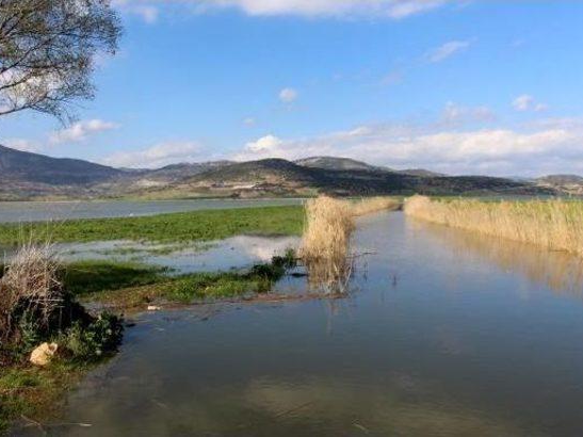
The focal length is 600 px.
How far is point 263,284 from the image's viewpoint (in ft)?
64.4

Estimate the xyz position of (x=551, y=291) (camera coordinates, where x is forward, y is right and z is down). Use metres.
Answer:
(18.84, 8.20, 2.30)

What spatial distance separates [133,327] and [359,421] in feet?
24.4

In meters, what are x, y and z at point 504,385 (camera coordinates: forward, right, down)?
(10.09, 3.60, 2.82)

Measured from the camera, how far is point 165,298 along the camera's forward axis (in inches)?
697

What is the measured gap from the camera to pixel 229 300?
58.2 ft

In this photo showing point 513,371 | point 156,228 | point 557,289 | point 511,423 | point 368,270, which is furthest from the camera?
point 156,228

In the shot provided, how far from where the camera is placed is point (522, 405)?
9.21 m

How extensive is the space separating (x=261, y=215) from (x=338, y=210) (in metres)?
34.8

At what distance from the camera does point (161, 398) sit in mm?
9642

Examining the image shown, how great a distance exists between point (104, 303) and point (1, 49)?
832 cm

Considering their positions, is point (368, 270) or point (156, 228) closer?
point (368, 270)

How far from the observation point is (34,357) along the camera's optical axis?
11.1 meters

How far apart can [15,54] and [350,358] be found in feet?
46.2

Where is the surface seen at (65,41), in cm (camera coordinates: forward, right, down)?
(1913, -724, -568)

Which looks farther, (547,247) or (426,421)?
(547,247)

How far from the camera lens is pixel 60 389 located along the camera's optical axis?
9956 mm

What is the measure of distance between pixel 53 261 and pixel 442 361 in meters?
8.36

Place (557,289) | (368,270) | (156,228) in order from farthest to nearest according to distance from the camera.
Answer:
(156,228) → (368,270) → (557,289)

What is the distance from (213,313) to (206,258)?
13.1 meters

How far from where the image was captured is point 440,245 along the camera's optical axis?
33.1m

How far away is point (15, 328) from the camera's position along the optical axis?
11575 millimetres
